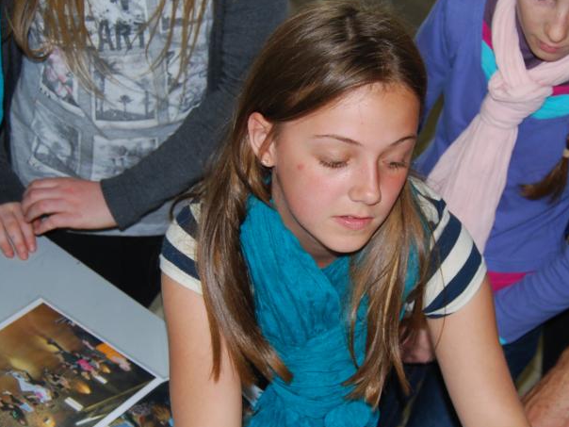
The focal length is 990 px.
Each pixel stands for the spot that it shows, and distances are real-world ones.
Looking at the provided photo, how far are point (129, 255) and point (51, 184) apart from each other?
0.24m

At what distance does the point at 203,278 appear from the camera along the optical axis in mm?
1403

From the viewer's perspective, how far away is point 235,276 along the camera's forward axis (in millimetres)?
1430

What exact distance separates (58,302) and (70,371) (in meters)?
0.16

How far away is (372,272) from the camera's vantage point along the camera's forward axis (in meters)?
1.45

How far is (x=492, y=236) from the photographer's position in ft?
6.38

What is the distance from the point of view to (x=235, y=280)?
1.43m

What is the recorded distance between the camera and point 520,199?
6.19 ft

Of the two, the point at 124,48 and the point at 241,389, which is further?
the point at 124,48

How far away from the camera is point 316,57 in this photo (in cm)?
134

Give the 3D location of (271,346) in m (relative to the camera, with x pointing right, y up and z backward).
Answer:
(-0.02, -0.20, -1.47)

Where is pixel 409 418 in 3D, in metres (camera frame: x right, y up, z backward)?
(0.27, -0.45, -2.14)

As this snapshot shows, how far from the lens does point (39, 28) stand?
1.75 m

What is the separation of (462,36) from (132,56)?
61 centimetres

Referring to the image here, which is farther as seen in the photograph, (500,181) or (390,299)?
(500,181)

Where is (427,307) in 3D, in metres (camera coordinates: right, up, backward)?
(0.22, -0.14, -1.51)

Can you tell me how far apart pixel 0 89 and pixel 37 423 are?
0.55m

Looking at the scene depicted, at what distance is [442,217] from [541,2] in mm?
453

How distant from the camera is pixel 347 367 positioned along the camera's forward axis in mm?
1495

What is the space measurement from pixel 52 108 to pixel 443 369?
2.79 ft
